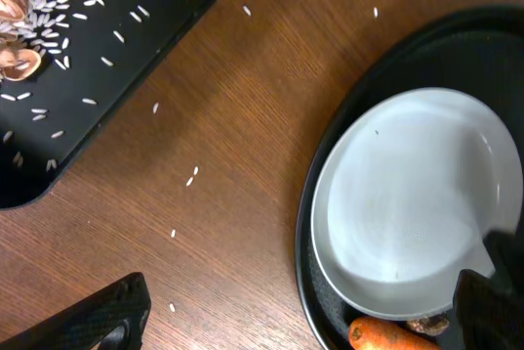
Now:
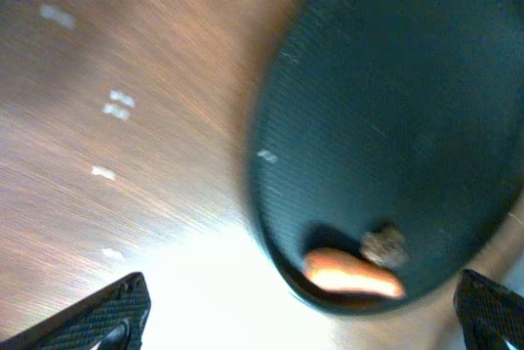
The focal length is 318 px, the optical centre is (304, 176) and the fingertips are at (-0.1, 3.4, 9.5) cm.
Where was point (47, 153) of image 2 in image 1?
[133, 217]
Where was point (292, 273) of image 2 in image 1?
[332, 336]
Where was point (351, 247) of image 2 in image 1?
[398, 320]
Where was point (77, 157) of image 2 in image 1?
[155, 221]
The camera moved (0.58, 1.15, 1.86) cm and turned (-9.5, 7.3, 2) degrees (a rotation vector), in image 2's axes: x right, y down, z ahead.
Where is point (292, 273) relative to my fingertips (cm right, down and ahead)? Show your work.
Match in image 1: (332, 336)
Lens distortion: small
Without the rotation = (332, 336) rotated by (9.5, -7.3, -2) degrees = (295, 274)
Disparity in x = 295 - 292 = 3 px, too small to triangulate
Depth: about 27.2 cm
Right of the camera = (x - centre x) * depth / focal length = (292 - 304) * 27.2 / 318 = -1.0 cm
Down from the camera = (y - centre y) * depth / focal length = (273 - 176) * 27.2 / 318 = 8.3 cm
From the fingertips = (right, down, depth) - fingertips = (-1.0, 8.3, 27.2) - (-0.1, 3.4, 9.5) = (-0.9, 4.9, 17.7) cm
Between the fingers? no
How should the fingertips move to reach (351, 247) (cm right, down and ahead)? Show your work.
Match in image 1: (398, 320)
Lens distortion: small
Without the rotation = (398, 320) rotated by (9.5, -7.3, -2) degrees = (355, 255)
Disparity in y = 255 - 247 = 8 px, too small to triangulate
Depth: about 30.8 cm
Right of the camera = (x - centre x) * depth / focal length = (351 - 304) * 30.8 / 318 = 4.6 cm
Down from the camera = (y - centre y) * depth / focal length = (247 - 176) * 30.8 / 318 = 6.9 cm
From the fingertips = (right, down, depth) - fingertips = (4.6, 6.9, 30.8) - (-0.1, 3.4, 9.5) = (4.7, 3.5, 21.3) cm
Between the fingers? no
